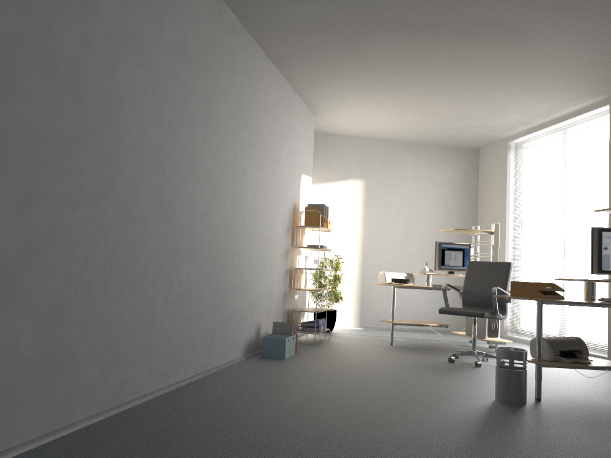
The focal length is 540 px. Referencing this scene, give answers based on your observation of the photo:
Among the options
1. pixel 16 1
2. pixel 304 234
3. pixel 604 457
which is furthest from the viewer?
pixel 304 234

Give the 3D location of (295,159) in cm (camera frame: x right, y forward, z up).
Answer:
(-12, 664, 85)

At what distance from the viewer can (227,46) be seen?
177 inches

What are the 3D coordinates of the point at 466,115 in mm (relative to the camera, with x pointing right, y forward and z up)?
(2122, 7170, 1493)

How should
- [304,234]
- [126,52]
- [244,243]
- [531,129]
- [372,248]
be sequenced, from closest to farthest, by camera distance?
[126,52] < [244,243] < [304,234] < [531,129] < [372,248]

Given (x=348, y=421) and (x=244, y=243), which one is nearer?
(x=348, y=421)

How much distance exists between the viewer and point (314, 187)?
8311mm

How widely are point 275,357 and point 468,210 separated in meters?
4.95

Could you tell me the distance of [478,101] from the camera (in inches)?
259

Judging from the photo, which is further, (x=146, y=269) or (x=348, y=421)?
(x=146, y=269)

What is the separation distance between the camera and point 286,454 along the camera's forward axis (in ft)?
8.21

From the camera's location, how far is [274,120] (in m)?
5.79

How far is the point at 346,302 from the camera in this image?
831cm

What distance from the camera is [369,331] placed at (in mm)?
8083

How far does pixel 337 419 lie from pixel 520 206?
19.5 ft

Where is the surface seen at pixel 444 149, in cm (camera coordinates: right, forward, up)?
(227, 884, 129)

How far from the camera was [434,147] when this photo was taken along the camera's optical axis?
28.9 ft

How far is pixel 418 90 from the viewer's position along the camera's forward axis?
6.29 m

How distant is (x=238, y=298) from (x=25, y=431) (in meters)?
2.58

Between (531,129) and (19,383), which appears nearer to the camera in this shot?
(19,383)

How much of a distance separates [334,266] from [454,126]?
2619mm

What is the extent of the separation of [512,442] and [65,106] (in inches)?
112

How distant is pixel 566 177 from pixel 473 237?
4.66 ft
